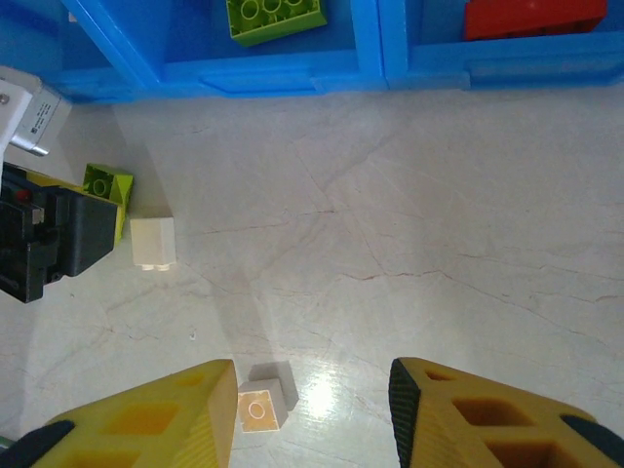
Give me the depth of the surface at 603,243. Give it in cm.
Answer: Approx. 22.2 centimetres
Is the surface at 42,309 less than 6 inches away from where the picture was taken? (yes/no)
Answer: No
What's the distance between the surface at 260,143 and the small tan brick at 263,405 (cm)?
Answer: Approx. 19.3 centimetres
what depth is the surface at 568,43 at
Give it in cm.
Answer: Approx. 17.2 centimetres
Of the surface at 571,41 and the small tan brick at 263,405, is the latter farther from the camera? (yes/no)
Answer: Yes
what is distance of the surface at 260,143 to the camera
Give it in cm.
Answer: Approx. 28.5 centimetres
